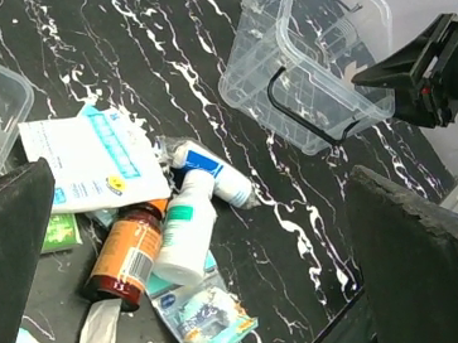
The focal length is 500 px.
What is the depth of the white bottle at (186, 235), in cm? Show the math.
True size: about 10.3 cm
Edge pixels: (176, 282), (201, 170)
Size in the image = sqrt((201 - 176)^2 + (282 - 170)^2) = 115 px
Distance = focal length * true size / size in the image = 500 * 10.3 / 115 = 44.8 cm
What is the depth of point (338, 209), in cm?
60.3
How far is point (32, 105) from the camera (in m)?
0.441
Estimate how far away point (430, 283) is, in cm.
9.2
